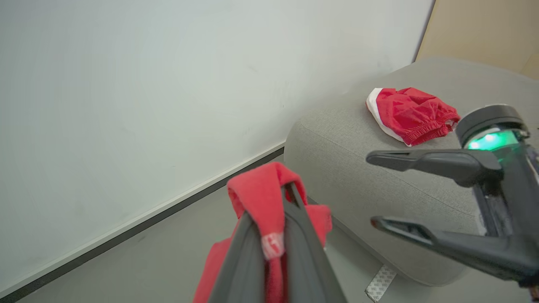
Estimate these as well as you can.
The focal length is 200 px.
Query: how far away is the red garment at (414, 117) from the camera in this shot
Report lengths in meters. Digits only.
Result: 0.457
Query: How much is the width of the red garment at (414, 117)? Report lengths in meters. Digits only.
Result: 0.216
